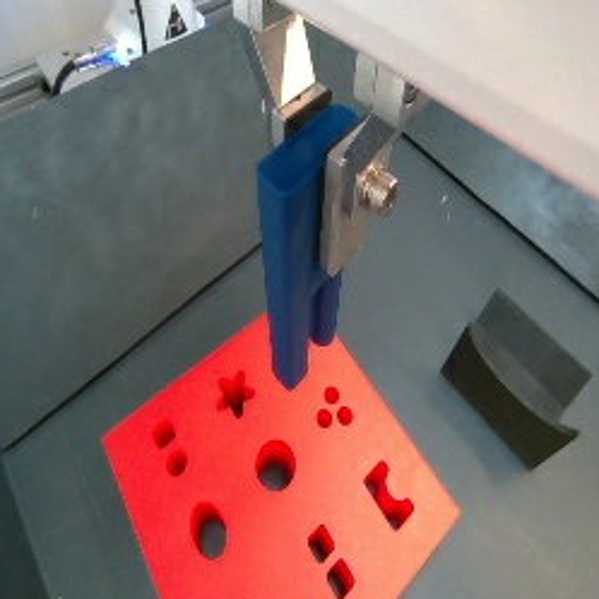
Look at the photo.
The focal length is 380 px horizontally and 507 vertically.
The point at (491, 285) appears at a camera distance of 51 centimeters.
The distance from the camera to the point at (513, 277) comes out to 52 centimeters.
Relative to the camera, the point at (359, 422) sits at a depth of 36 centimeters.
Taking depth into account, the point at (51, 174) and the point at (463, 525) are 49 centimeters apart.
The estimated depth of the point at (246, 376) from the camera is 37 centimeters.
